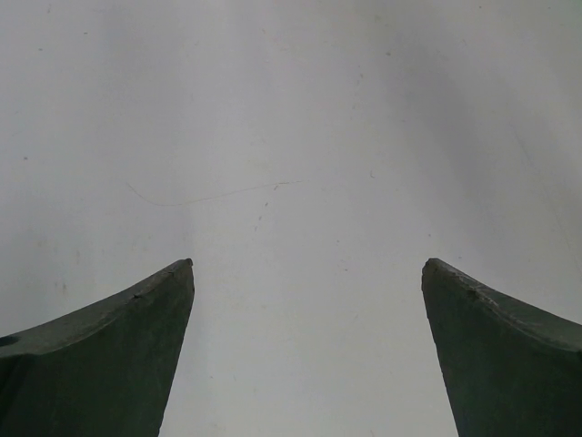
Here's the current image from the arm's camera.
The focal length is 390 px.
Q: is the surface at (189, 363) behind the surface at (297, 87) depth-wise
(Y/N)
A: N
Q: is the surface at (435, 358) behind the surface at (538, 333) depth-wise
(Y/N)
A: Y
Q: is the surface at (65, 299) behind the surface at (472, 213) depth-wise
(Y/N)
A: N
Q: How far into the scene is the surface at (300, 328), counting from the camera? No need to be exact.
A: roughly 354mm
